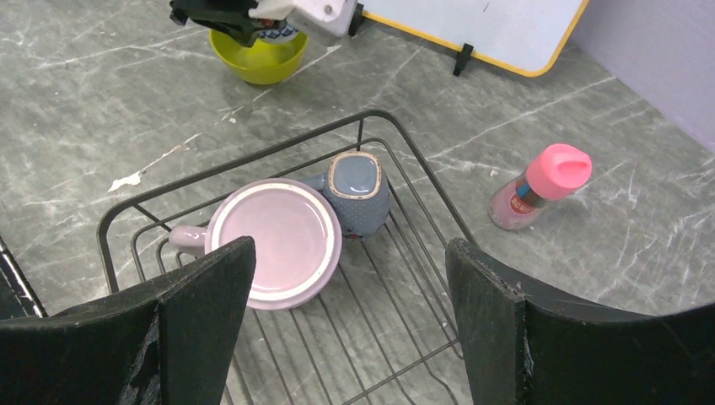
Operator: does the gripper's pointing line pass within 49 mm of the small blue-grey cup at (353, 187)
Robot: No
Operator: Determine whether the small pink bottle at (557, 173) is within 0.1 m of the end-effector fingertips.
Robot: No
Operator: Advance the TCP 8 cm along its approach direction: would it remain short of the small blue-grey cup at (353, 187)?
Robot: Yes
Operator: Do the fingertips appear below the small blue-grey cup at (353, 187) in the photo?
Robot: Yes
